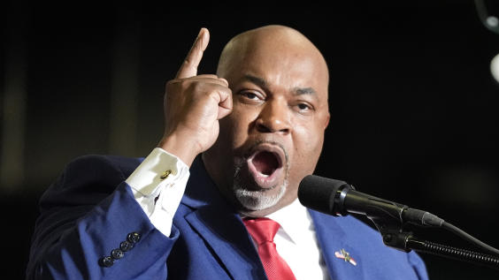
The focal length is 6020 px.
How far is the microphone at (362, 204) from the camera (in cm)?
573.5
